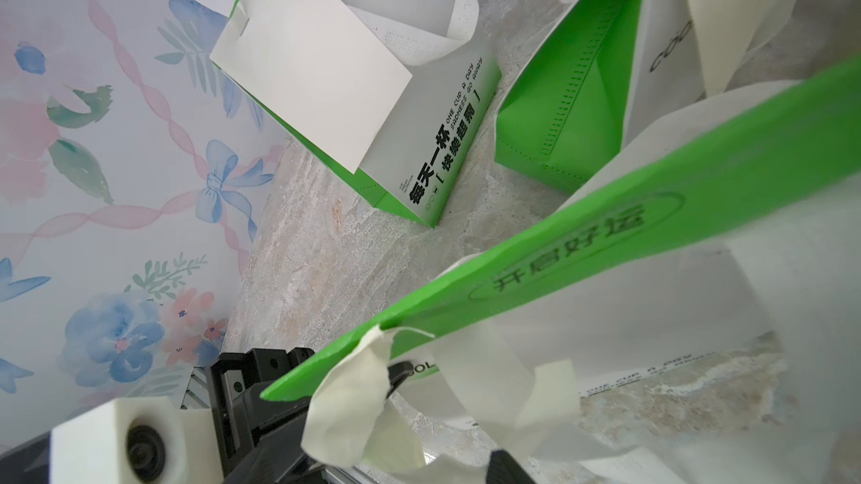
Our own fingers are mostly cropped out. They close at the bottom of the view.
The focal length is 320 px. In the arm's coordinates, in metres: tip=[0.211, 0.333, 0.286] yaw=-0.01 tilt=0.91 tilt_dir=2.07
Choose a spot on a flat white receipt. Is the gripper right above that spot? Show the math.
Flat white receipt: pixel (315, 74)
Spot straight below the gripper: (533, 414)
Offset right in the image ≈ -0.094 m
Offset up in the image ≈ 0.238 m
Image right, in the arm's axes = (cos(yaw), sin(yaw)) = (cos(-0.01), sin(-0.01)) = (1.000, -0.010)
Image up, in the arm's axes = (-sin(yaw), cos(yaw)) = (0.010, 1.000)
Move = offset right · image right + offset up · image up = -0.094 · (1.000, -0.010) + 0.238 · (0.010, 1.000) = (-0.092, 0.239) m
New position = tip + move = (0.211, 0.333) + (-0.092, 0.239) = (0.119, 0.572) m
Distance to move = √((-0.092)² + 0.239²) = 0.256 m
Lined up (within 0.02 m)? 0.256 ≥ 0.02, so no
